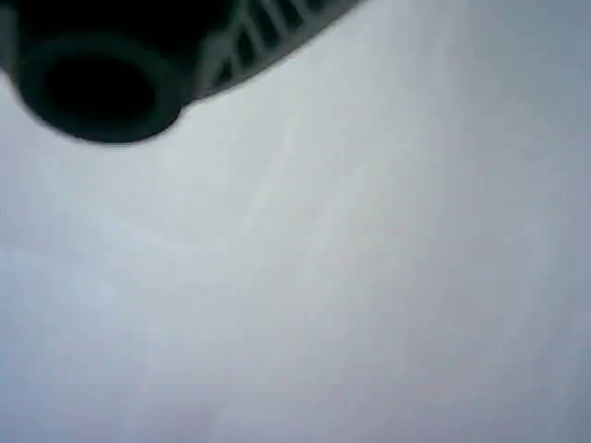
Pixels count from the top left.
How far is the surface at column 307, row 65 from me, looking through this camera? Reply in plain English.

The surface at column 307, row 65 has a depth from the camera of 21.4 centimeters.

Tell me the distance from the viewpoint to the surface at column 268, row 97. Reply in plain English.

From where the picture was taken, the surface at column 268, row 97 is about 21.6 centimeters away.

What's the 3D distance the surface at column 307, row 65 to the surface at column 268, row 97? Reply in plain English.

Between the surface at column 307, row 65 and the surface at column 268, row 97, the distance is 2.6 centimeters.

